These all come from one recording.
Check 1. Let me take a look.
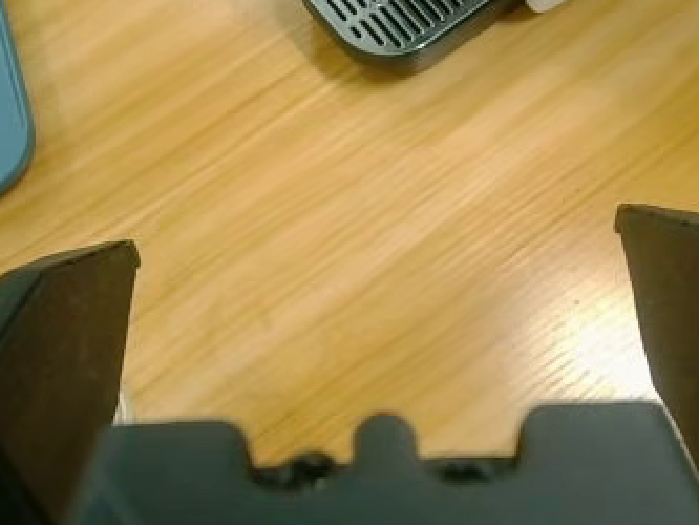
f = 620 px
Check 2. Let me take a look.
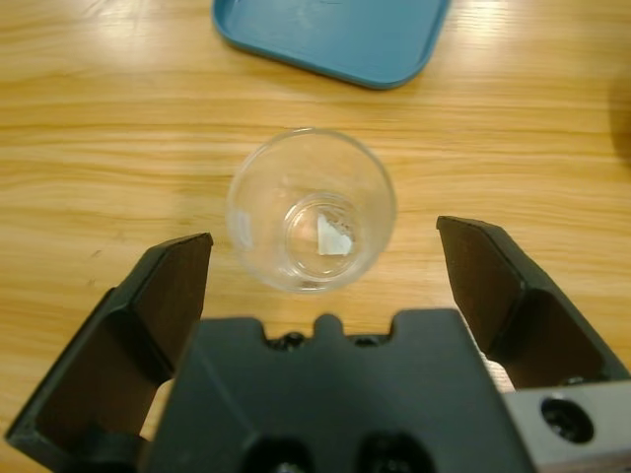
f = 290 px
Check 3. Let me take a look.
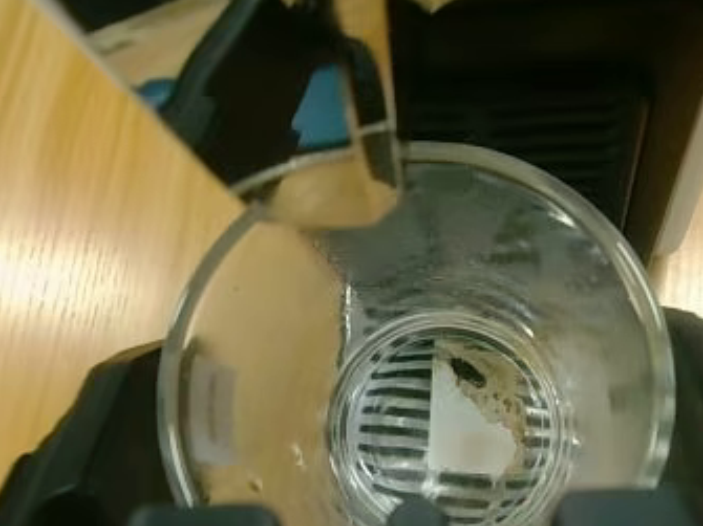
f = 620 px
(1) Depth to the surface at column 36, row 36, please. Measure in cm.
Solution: 32.7 cm
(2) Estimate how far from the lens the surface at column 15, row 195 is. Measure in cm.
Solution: 29.2 cm
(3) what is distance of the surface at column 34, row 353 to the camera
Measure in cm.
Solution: 25.5 cm
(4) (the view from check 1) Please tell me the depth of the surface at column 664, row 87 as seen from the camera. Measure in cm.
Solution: 31.6 cm
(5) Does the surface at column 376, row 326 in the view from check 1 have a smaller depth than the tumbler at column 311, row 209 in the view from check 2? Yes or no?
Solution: no
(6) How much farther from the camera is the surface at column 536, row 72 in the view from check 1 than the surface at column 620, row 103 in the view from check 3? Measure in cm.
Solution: 22.7 cm
